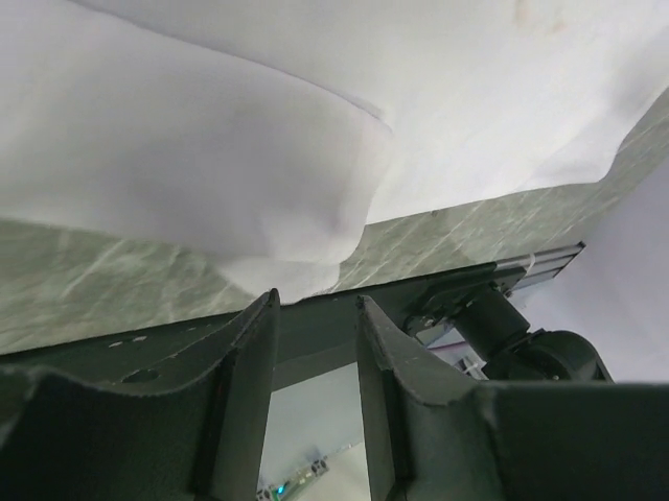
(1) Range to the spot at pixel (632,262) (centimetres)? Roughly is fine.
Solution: 58 centimetres, roughly.
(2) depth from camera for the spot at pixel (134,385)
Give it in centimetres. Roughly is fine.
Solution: 6 centimetres, roughly.
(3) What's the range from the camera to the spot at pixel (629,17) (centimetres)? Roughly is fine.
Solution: Roughly 23 centimetres.
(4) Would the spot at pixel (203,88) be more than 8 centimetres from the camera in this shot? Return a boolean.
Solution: true
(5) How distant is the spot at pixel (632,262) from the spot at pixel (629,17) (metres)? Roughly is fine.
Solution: They're about 0.46 metres apart.
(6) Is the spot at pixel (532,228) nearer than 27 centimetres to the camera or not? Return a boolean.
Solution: false
